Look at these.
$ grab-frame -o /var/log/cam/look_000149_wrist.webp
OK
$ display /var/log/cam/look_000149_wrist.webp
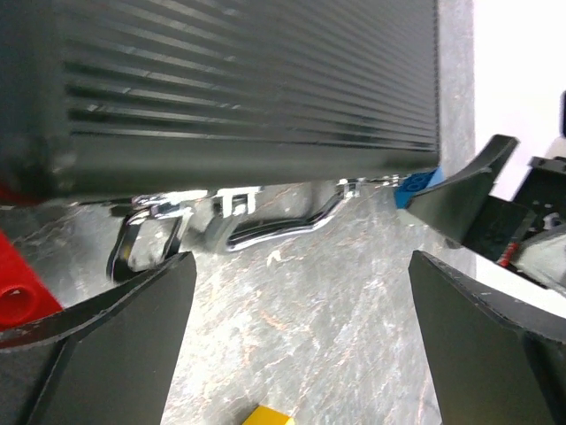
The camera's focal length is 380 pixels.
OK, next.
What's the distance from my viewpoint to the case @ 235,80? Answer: From where the picture was taken, the case @ 235,80 is about 124 millimeters away.
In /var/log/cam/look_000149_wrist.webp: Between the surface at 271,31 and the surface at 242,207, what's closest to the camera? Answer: For the surface at 271,31 versus the surface at 242,207, closer to the camera is the surface at 271,31.
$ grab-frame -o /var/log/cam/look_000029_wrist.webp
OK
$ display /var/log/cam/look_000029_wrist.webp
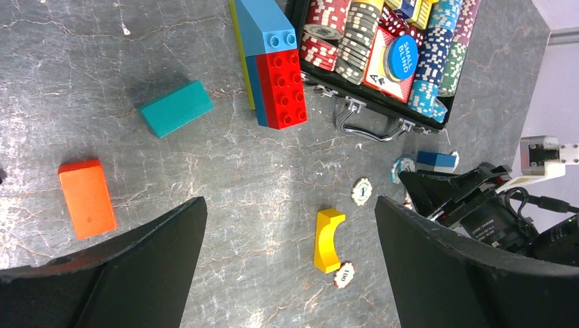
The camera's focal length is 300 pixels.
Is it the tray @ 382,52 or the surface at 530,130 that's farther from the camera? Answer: Seen from the camera, of the tray @ 382,52 and the surface at 530,130 the further one is the surface at 530,130.
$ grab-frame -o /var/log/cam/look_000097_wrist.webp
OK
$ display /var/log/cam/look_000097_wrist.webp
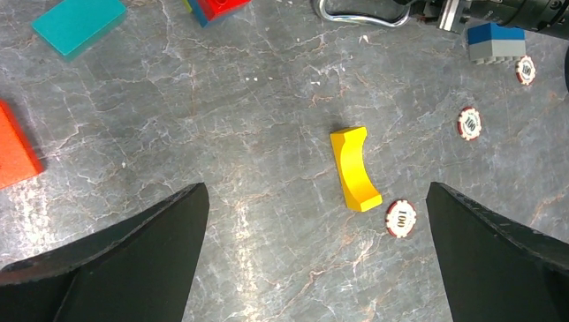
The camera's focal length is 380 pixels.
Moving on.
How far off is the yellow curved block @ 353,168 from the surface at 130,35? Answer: The 3D distance between the surface at 130,35 and the yellow curved block @ 353,168 comes to 216 millimeters.
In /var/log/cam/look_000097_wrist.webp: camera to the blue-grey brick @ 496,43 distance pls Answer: Relative to the camera, the blue-grey brick @ 496,43 sits at a depth of 407 millimeters.
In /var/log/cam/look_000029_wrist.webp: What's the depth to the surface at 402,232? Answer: The distance between the lens and the surface at 402,232 is 111 millimeters.
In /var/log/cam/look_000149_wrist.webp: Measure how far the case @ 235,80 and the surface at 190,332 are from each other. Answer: In the real scene, the case @ 235,80 and the surface at 190,332 are separated by 126 millimeters, point to point.
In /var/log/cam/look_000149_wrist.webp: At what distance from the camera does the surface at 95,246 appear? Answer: The distance between the camera and the surface at 95,246 comes out to 156 millimeters.
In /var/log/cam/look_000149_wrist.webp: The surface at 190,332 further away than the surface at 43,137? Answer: Yes
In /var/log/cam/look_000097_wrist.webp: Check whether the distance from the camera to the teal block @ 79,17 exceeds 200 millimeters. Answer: Yes
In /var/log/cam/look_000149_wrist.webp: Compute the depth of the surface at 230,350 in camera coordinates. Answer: The distance between the camera and the surface at 230,350 comes out to 213 millimeters.
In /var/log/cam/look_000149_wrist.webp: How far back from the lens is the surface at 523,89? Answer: The range from the camera to the surface at 523,89 is 654 millimeters.
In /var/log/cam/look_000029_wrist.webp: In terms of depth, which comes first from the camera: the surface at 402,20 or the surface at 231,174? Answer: Between the surface at 231,174 and the surface at 402,20, the nearer to the camera turns out to be the surface at 231,174.
